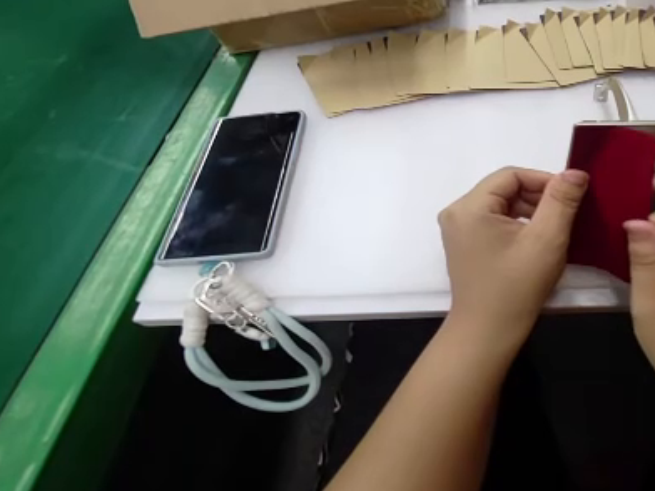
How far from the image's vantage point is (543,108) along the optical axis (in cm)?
37.6

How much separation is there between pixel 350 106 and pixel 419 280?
0.646 feet

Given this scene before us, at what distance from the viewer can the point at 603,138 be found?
0.808ft

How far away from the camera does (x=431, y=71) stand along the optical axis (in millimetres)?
425

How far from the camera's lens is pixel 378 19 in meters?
0.443

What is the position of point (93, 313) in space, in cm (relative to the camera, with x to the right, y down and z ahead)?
(-13.8, 4.8, 40.8)

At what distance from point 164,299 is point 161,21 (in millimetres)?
257

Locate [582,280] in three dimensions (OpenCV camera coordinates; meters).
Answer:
(0.149, 0.031, 0.313)

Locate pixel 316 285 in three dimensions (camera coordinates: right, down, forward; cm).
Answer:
(-0.4, 3.1, 36.6)

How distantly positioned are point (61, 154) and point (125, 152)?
0.202ft

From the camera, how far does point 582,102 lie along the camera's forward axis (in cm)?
37.0

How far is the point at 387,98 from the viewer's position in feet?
1.377

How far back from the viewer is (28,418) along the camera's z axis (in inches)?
15.49

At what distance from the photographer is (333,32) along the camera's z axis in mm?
470

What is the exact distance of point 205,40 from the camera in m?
0.556
